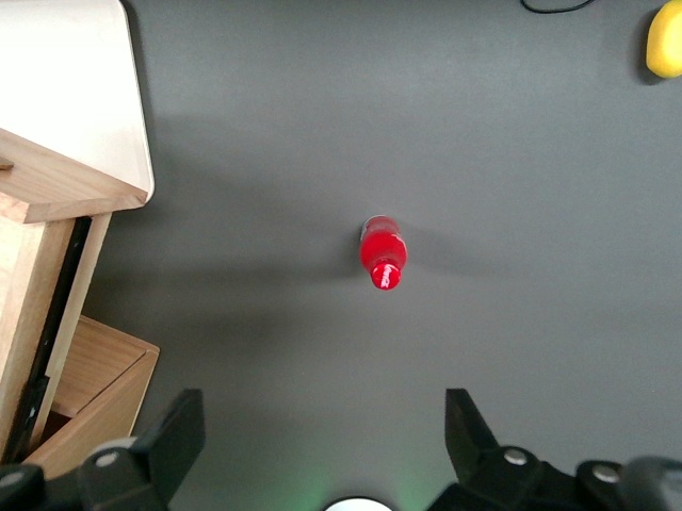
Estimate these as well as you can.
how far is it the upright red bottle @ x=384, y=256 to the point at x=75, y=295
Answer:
Approx. 287 millimeters.
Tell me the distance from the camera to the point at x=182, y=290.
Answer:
Approx. 599 millimeters.
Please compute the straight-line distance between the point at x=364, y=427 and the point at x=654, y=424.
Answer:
Approx. 447 millimeters.
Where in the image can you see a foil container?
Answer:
No foil container in this image.
